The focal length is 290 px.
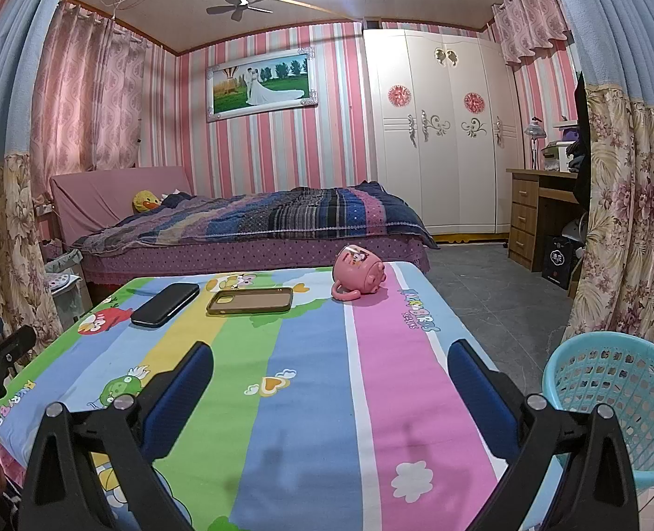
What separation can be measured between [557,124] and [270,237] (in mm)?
2281

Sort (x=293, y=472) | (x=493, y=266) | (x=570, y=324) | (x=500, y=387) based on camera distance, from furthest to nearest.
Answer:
(x=493, y=266) > (x=570, y=324) > (x=293, y=472) > (x=500, y=387)

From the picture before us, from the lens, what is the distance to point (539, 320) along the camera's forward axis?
3.762 ft

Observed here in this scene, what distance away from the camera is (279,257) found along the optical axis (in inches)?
50.56

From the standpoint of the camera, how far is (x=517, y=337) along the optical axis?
3.500 feet

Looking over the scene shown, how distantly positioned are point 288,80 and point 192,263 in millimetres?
2560

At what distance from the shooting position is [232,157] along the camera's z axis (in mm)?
3092

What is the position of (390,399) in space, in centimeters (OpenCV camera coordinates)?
(6.3, 13.5, 26.1)

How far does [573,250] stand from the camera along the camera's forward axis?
1323 millimetres

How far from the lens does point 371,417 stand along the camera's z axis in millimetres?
241

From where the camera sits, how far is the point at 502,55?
1.983 metres

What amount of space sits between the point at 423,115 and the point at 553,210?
4.700ft

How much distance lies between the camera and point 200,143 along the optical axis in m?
3.046

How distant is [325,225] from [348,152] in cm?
209.1

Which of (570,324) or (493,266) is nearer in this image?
(570,324)

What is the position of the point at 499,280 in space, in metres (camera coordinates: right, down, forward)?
(1.149, 0.108, 1.664)

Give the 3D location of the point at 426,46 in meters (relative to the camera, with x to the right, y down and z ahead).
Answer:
(0.964, -2.118, 2.065)

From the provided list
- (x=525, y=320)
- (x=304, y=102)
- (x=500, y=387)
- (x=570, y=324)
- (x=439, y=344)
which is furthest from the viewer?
(x=304, y=102)

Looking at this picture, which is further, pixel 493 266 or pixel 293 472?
pixel 493 266

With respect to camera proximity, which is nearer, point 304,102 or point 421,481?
point 421,481

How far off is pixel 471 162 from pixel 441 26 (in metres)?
1.934

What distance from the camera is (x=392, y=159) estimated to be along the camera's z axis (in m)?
2.433

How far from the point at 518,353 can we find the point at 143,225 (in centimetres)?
217.1
